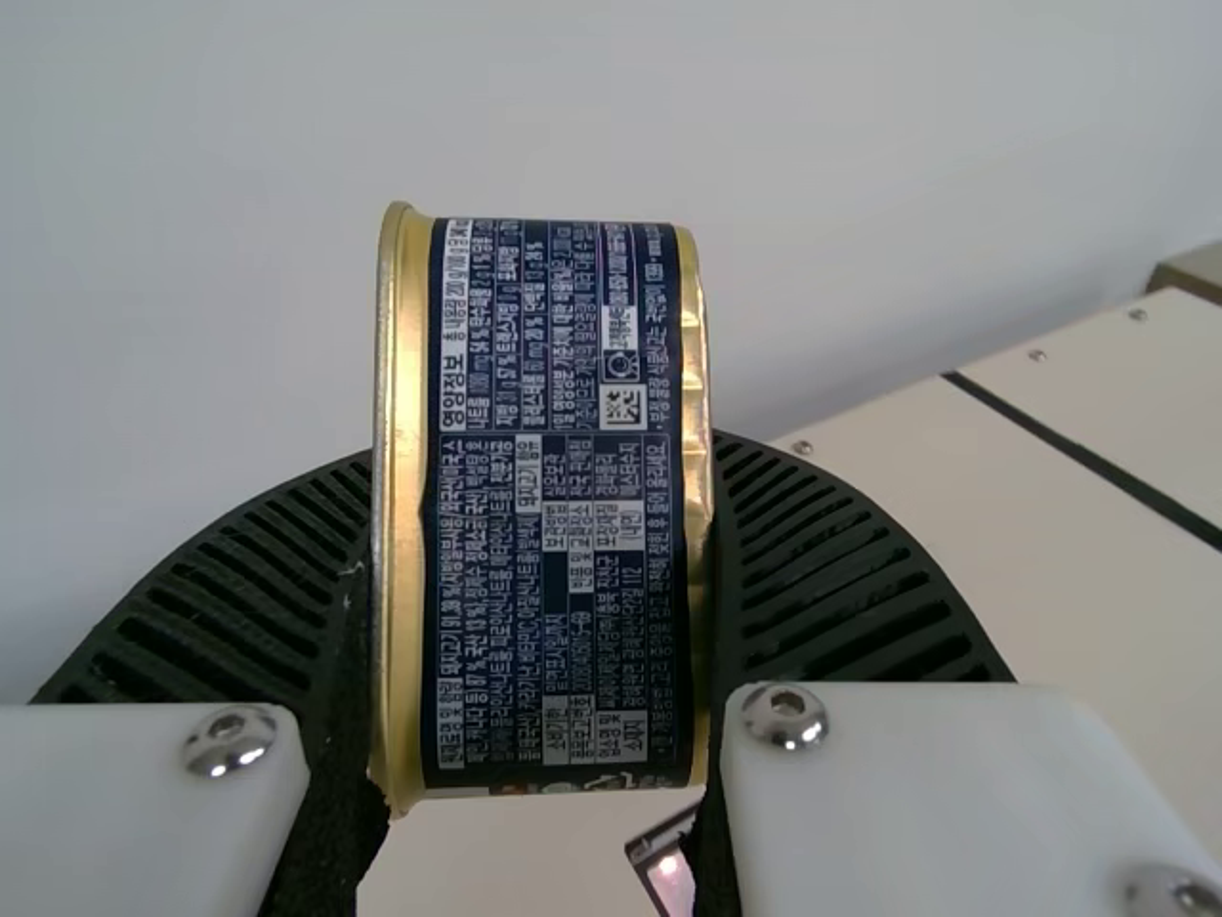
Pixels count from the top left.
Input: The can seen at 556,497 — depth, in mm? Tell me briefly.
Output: From the lens, the can seen at 556,497 is about 103 millimeters away.
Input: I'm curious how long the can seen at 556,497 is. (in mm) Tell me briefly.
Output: A ruler laid along the can seen at 556,497 would read about 80 millimeters.
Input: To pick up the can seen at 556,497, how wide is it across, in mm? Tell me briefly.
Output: The true width of the can seen at 556,497 is 46 millimeters.
